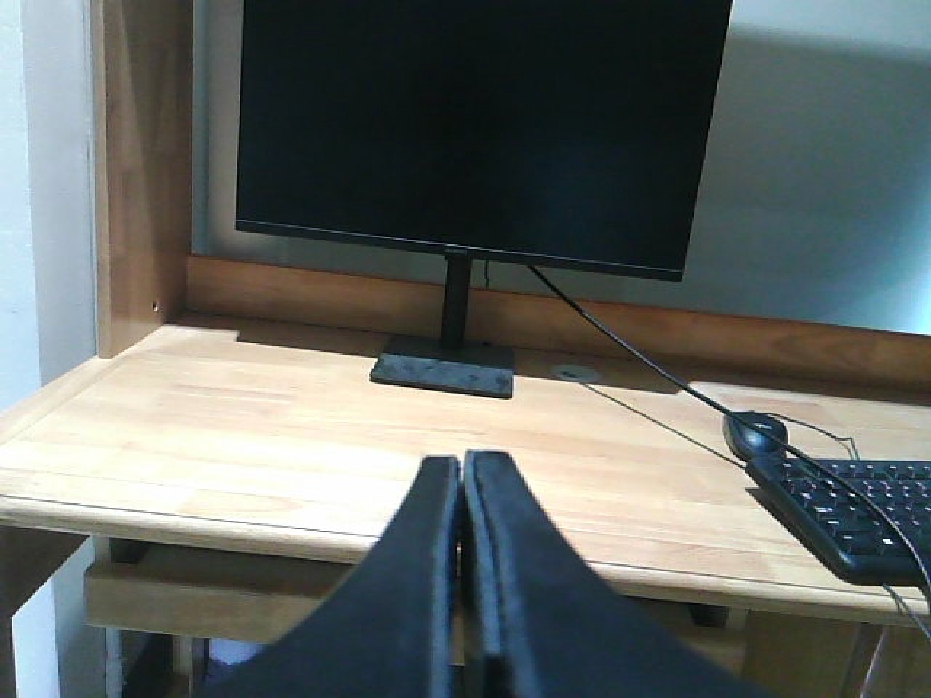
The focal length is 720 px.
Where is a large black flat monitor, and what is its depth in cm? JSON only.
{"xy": [480, 122], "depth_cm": 85.8}
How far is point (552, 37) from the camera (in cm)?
83.3
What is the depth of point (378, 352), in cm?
96.6
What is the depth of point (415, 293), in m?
1.03
